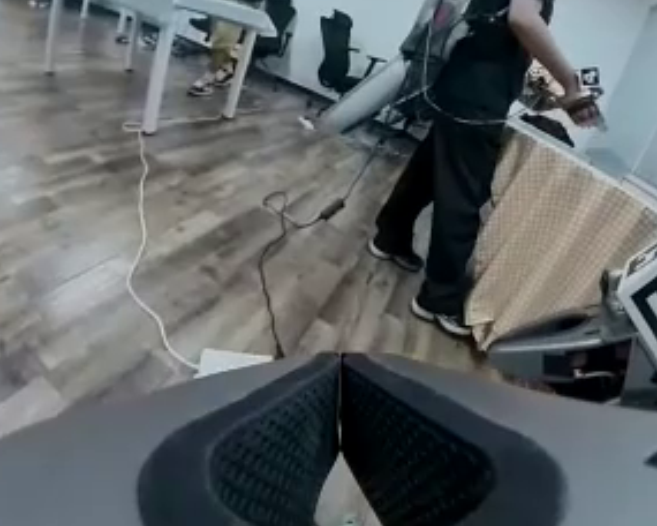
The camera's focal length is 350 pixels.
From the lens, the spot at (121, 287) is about 91 cm away.
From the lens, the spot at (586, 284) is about 92 cm away.
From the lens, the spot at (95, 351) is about 75 cm away.
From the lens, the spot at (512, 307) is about 106 cm away.
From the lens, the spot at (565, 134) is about 296 cm away.
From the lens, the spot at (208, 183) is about 151 cm away.
